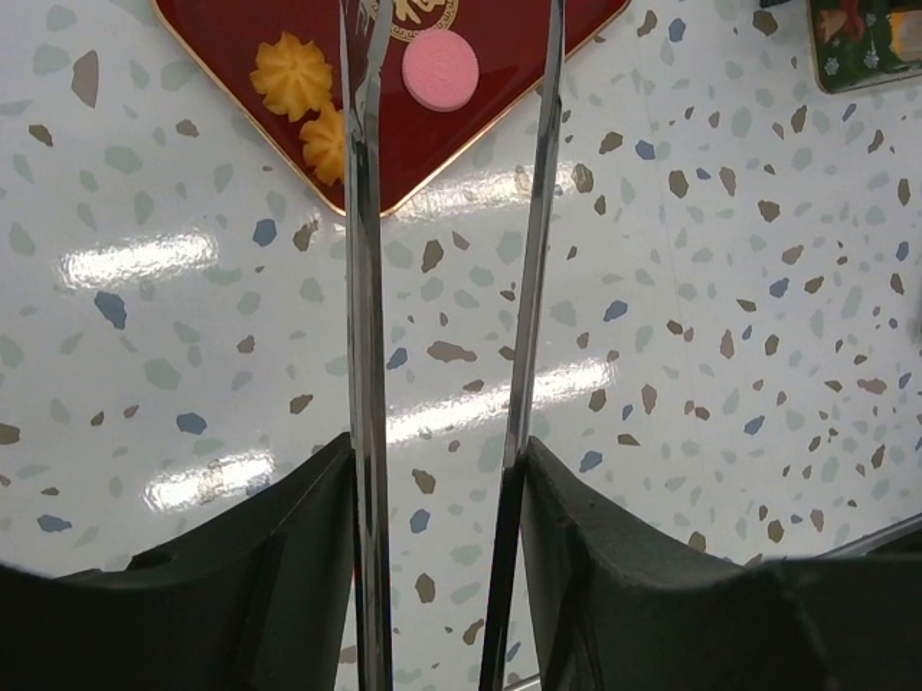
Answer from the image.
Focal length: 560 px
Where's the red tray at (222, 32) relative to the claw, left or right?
Left

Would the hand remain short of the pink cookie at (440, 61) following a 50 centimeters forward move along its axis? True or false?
False

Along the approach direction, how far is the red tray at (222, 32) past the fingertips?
24.2 centimeters

